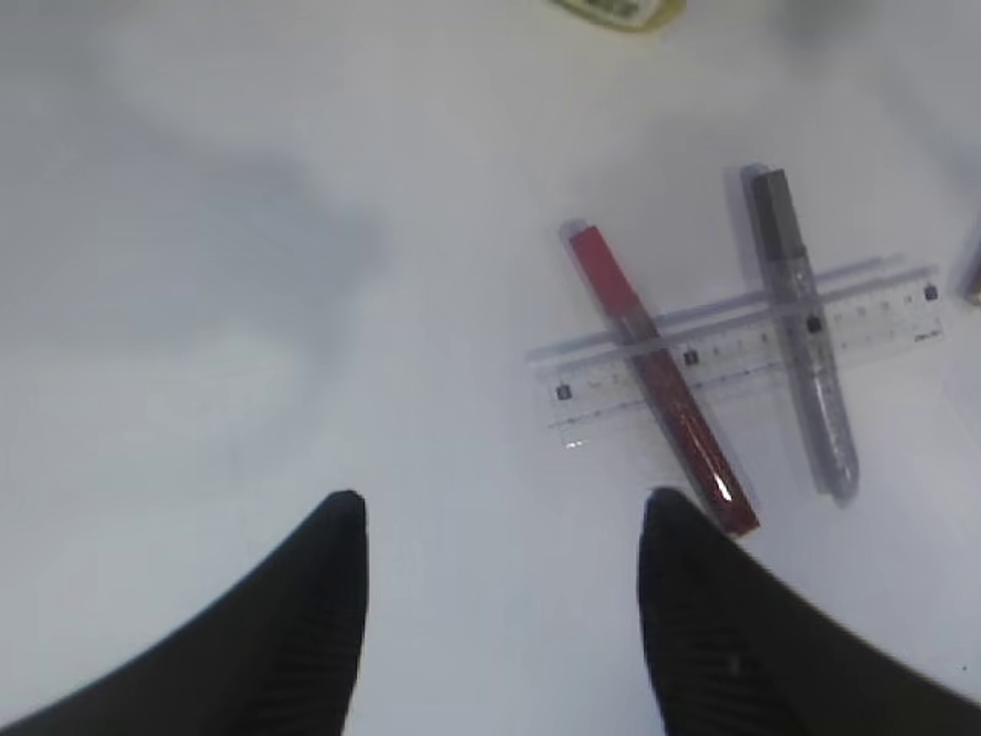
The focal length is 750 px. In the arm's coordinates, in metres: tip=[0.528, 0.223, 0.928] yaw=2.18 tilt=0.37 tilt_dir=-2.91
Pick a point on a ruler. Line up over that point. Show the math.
Ruler: pixel (880, 302)
Where the gripper would land: (438, 416)
Error right in the image ~ 0.173 m
Error up in the image ~ 0.044 m
Image right, in the arm's axes = (cos(yaw), sin(yaw)) = (cos(2.18), sin(2.18)) = (-0.572, 0.820)
Image up, in the arm's axes = (-sin(yaw), cos(yaw)) = (-0.820, -0.572)
Move = error right * image right + error up * image up = 0.173 * (-0.572, 0.820) + 0.044 * (-0.820, -0.572) = (-0.135, 0.117) m
New position = tip + move = (0.528, 0.223) + (-0.135, 0.117) = (0.393, 0.340) m
Distance to move = sqrt((-0.135)**2 + 0.117**2) = 0.179 m
Lined up to begin with (within 0.02 m)? 0.179 >= 0.02, so no
